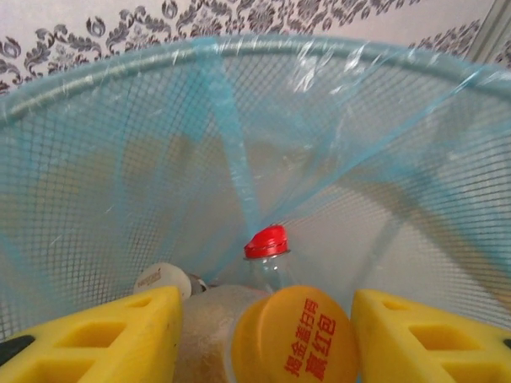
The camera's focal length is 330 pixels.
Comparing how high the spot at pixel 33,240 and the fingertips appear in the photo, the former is higher.
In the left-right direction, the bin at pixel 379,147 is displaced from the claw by 2.2 inches to the right.
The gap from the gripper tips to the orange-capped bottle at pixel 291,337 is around 0.8 inches.
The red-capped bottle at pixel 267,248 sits 4.7 inches from the gripper's fingertips.
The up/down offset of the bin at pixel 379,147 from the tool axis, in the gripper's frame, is 0.6 inches up.
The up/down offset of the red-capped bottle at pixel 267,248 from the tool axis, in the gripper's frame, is 2.3 inches down.
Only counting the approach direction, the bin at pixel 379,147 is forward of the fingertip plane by 3.5 inches.
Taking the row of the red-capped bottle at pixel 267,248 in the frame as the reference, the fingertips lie below it.
